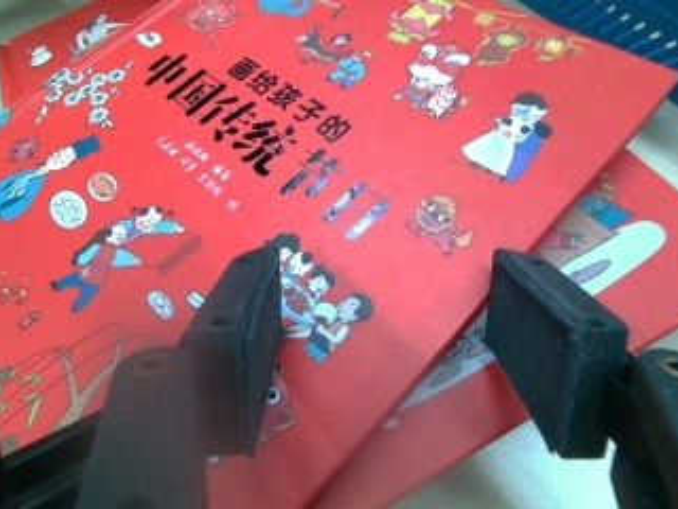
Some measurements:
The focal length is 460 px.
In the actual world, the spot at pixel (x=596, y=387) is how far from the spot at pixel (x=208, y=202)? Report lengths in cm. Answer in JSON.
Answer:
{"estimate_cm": 9.6}
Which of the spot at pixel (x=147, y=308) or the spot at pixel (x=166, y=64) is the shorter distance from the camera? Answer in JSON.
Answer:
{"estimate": "spot at pixel (x=147, y=308)"}
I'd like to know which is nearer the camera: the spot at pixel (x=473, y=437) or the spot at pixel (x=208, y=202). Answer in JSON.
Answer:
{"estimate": "spot at pixel (x=473, y=437)"}
